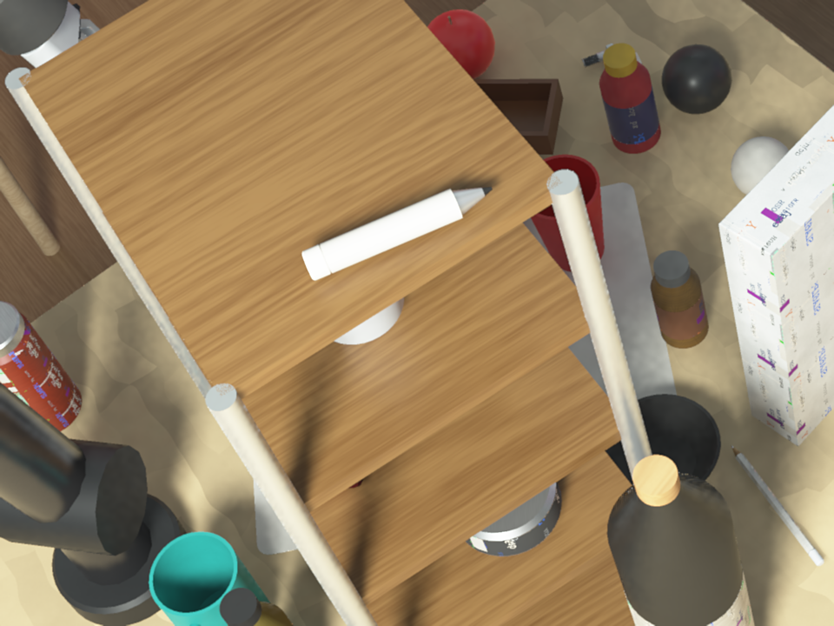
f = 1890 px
<question>Distance of pixel [585, 217] from the lens in centimeters? Round it.</question>
<answer>110 cm</answer>
<question>Distance of the ball at [697, 79] from the lens in centimeters? Round it.</question>
<answer>176 cm</answer>
<question>Distance of the bottle at [677, 550] from the lens in centimeters? Round it.</question>
<answer>129 cm</answer>
